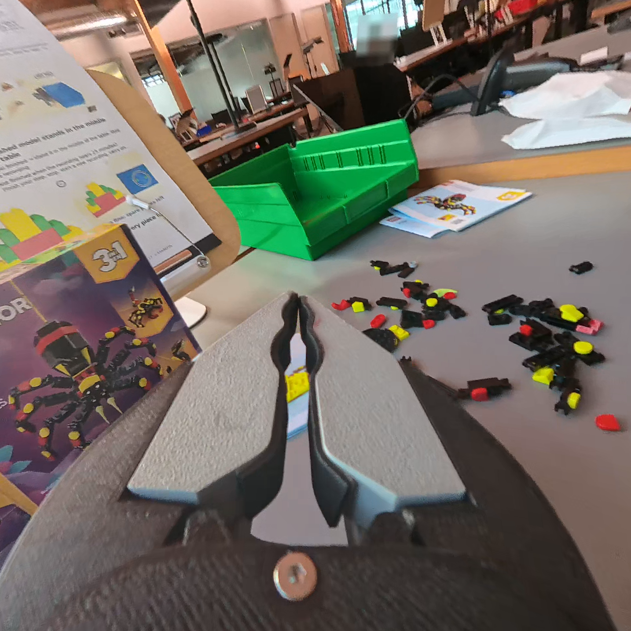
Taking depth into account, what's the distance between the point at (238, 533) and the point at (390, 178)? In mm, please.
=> 428
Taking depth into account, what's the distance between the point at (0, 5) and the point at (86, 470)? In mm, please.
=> 500
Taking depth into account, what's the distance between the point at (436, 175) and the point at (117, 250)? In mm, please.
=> 451
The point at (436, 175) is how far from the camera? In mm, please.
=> 527
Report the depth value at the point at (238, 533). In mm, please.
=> 175
